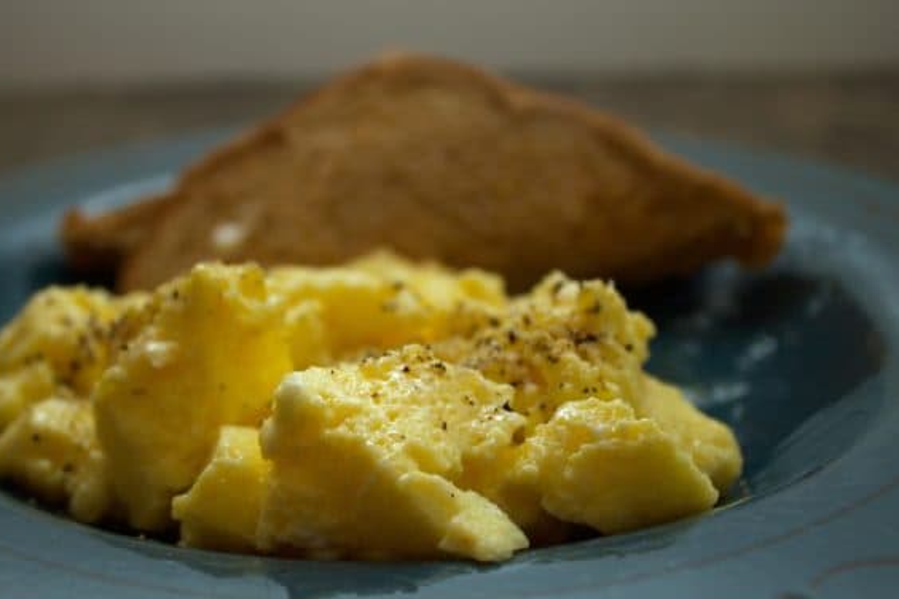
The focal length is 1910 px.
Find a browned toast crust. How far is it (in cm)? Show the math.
Location: (439, 190)
Opposite edges: (69, 215), (770, 203)
Size in pixels = sqrt((770 - 69)^2 + (215 - 203)^2) = 701 px
Actual size ≈ 14.2 cm
Distance = focal length * actual size / size in pixels = 1910 * 14.2 / 701 = 38.7 cm
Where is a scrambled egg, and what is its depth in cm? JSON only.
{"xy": [345, 413], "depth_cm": 28.0}
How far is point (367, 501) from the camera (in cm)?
27.7
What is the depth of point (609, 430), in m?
0.28
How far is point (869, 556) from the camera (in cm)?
26.5
